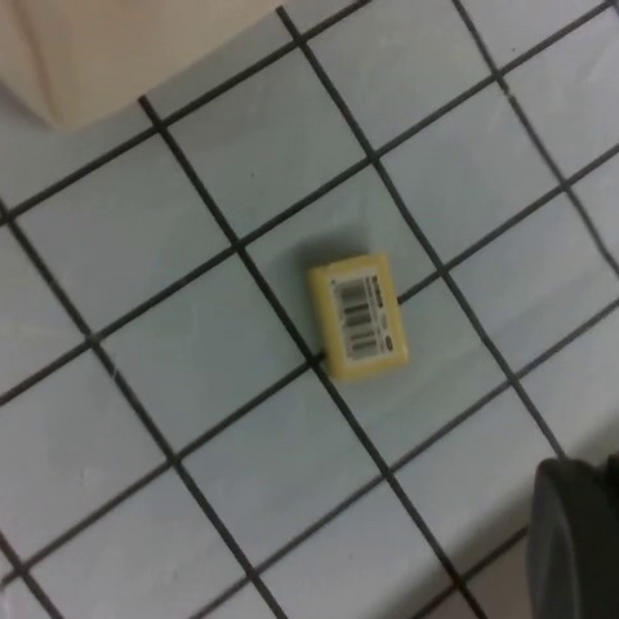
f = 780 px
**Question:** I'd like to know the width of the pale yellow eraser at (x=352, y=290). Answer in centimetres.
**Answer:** 2.5 cm

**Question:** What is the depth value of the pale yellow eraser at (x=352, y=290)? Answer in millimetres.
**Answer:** Its depth is about 239 mm.

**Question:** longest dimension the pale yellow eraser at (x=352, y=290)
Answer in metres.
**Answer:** I'd put the pale yellow eraser at (x=352, y=290) at 0.036 m.

